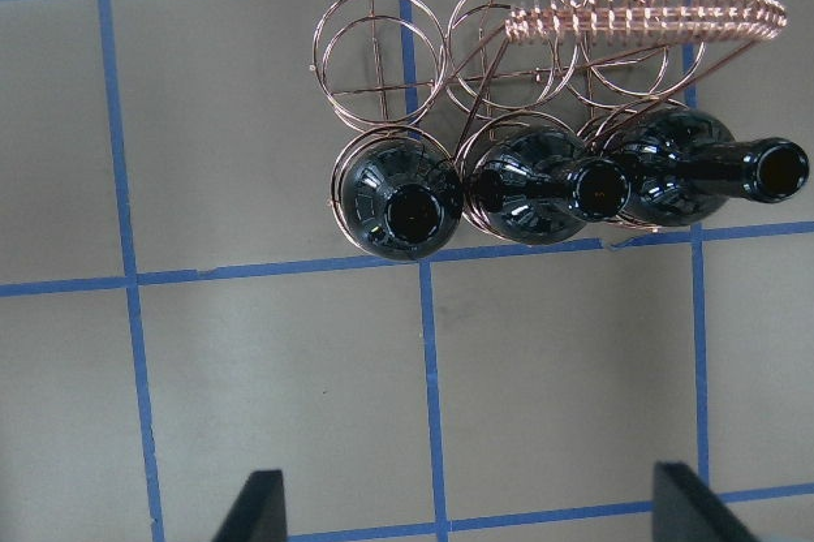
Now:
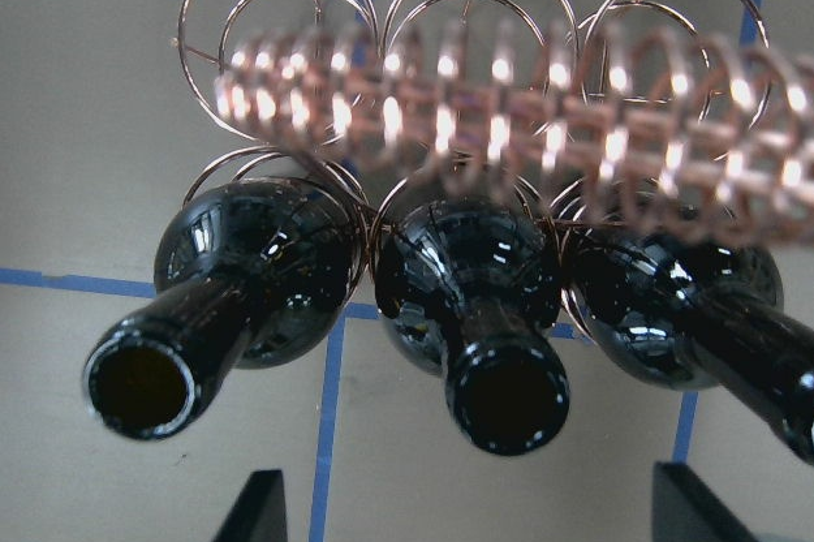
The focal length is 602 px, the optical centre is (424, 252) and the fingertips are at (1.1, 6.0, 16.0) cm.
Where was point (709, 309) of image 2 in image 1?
[693, 156]
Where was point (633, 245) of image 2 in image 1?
[638, 140]
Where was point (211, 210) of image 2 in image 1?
[368, 166]
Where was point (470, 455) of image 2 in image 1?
[542, 351]
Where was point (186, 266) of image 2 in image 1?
[372, 199]
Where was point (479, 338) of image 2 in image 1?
[571, 170]
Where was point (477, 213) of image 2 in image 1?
[535, 133]
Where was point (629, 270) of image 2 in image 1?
[639, 155]
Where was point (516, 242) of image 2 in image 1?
[568, 146]
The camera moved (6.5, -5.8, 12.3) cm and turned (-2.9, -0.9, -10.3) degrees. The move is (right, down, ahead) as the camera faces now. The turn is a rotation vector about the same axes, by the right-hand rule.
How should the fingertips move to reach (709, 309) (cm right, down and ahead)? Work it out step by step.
In image 1: (693, 156)
Lens distortion: small
Without the rotation = (693, 156) rotated by (2.9, 0.9, 10.3) degrees = (722, 175)
Shift in y = 175 − 309 = -134 px
Pixels from centre = 175 − 252 = -77 px
Depth = (focal length × move down − pixels from centre × move ahead) / shift = (602 × (-5.8) − (-77) × 12.3) / (-134) = (-3491.6 − (-947.1)) / (-134) = -2544.5 / (-134) = 19.0 cm
Right of the camera = (x − centre x) × depth / focal length = (709 − 424) × 19.0 / 602 = 9.0 cm
Down from the camera = (y − centre y) × depth / focal length = (309 − 252) × 19.0 / 602 = 1.8 cm
From the fingertips = (right, down, depth) − fingertips = (9.0, 1.8, 19.0) − (1.1, 6.0, 16.0) = (7.9, -4.2, 3.0) cm
Would closing now pinch that exact spot? no
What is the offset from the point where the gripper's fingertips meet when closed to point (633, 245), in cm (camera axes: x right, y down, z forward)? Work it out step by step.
In image 1: (638, 140)
Lens distortion: small
Without the rotation = (638, 140) rotated by (2.9, 0.9, 10.3) degrees = (670, 149)
Shift in y = 149 − 245 = -96 px
Pixels from centre = 149 − 252 = -103 px
Depth = (focal length × move down − pixels from centre × move ahead) / shift = (602 × (-5.8) − (-103) × 12.3) / (-96) = (-3491.6 − (-1266.9)) / (-96) = -2224.7 / (-96) = 23.2 cm
Right of the camera = (x − centre x) × depth / focal length = (633 − 424) × 23.2 / 602 = 8.1 cm
Down from the camera = (y − centre y) × depth / focal length = (245 − 252) × 23.2 / 602 = -0.3 cm
From the fingertips = (right, down, depth) − fingertips = (8.1, -0.3, 23.2) − (1.1, 6.0, 16.0) = (7.0, -6.3, 7.2) cm
Would closing now pinch that exact spot? no
